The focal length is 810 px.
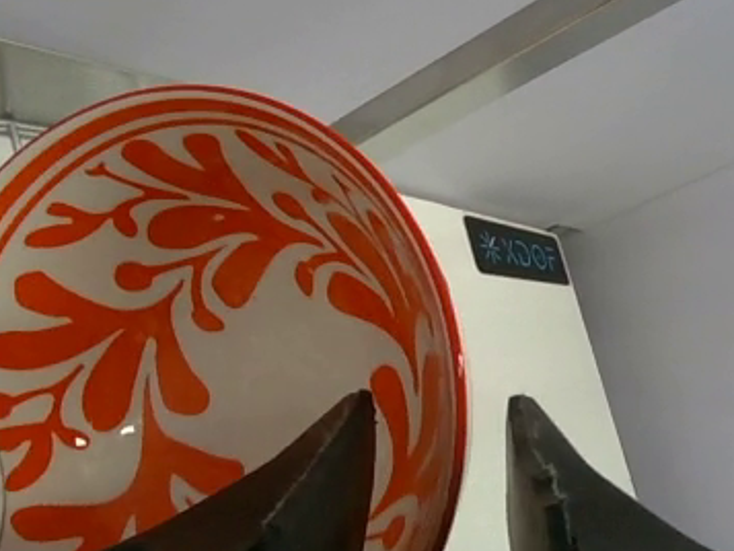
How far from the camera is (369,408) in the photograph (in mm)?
142

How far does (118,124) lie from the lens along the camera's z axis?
0.147 metres

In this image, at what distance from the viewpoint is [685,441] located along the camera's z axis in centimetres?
50.6

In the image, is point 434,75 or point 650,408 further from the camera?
point 650,408

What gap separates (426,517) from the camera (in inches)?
4.82

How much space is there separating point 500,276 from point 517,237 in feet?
0.144

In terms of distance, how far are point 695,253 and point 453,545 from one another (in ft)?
0.929

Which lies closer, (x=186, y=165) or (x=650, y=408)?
(x=186, y=165)

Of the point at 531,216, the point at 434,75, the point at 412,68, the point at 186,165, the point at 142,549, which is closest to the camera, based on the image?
the point at 142,549

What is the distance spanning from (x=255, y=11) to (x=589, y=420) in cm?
31.1

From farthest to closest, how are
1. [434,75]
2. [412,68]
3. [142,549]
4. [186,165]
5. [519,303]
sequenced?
[519,303] → [412,68] → [434,75] → [186,165] → [142,549]

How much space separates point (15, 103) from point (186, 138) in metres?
0.070

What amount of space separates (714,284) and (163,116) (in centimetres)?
44.3

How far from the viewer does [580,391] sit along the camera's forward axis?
0.474m

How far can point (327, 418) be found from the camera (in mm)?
131

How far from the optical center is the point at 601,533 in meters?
0.080

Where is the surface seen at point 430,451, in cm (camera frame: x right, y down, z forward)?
(1.0, 2.8, 12.8)

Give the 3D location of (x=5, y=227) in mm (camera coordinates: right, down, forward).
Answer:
(-64, -8, 153)

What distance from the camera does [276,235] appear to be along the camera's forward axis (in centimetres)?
15.8

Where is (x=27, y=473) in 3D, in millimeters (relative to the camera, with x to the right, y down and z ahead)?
(-65, 38, 162)

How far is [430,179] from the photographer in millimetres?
413

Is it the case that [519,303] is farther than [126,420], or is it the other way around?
[519,303]

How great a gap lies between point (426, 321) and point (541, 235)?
1.309 feet
